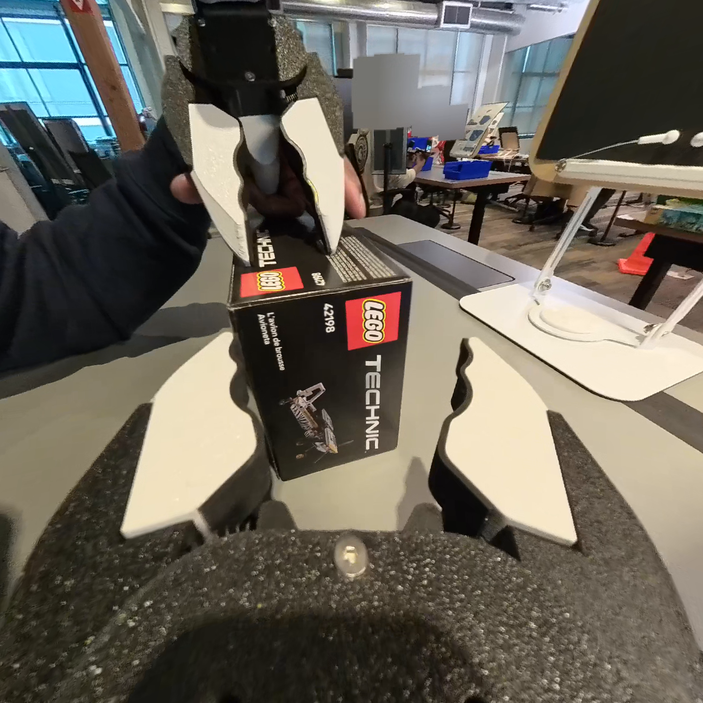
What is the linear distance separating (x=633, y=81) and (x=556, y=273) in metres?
2.735

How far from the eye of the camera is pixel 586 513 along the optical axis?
0.061m

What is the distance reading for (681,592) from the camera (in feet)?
0.507

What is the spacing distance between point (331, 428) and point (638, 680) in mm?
161

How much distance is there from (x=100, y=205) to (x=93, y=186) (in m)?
2.229

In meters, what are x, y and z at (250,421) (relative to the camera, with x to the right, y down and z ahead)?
(-0.027, 0.019, 0.080)

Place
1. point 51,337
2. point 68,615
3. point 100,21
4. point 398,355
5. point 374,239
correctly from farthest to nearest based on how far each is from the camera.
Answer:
point 100,21 > point 374,239 > point 51,337 > point 398,355 > point 68,615

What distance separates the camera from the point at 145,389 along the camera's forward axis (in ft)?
0.977

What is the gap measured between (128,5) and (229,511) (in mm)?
5874

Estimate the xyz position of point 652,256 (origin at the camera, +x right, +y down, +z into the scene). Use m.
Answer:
(1.288, -0.408, 1.262)

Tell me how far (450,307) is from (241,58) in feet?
1.096

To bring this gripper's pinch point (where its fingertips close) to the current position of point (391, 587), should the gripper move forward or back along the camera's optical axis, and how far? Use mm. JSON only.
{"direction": "back", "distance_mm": 98}

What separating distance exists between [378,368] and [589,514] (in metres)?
0.121

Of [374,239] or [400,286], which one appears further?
[374,239]

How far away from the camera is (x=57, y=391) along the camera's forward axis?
11.80 inches

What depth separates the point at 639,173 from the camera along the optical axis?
0.937 feet

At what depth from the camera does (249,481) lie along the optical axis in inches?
2.74

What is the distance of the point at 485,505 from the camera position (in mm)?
62

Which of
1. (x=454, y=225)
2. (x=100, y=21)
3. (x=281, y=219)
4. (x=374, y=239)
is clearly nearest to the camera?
(x=281, y=219)

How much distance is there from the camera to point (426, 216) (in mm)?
2364

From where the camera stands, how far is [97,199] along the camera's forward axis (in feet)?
0.875

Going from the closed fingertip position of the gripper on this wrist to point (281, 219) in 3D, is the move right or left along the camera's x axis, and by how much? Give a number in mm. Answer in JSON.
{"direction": "left", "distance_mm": 60}

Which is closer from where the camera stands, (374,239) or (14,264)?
(14,264)

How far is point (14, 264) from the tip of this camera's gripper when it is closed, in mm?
322

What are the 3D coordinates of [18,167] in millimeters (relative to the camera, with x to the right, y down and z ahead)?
(-3303, -1825, 2926)

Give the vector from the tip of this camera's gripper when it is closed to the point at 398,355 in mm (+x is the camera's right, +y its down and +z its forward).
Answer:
(28, 11, 29)

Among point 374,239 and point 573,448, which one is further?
point 374,239
